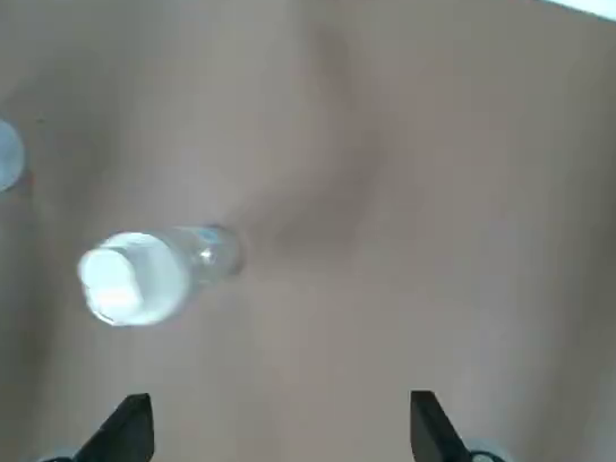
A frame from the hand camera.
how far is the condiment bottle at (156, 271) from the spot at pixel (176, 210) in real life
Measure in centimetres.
I'd say 21.1 centimeters.
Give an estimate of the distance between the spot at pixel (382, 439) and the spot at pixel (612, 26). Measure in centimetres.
Approximately 55.1 centimeters.
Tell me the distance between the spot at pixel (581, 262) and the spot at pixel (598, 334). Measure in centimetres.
They're about 9.0 centimeters apart.
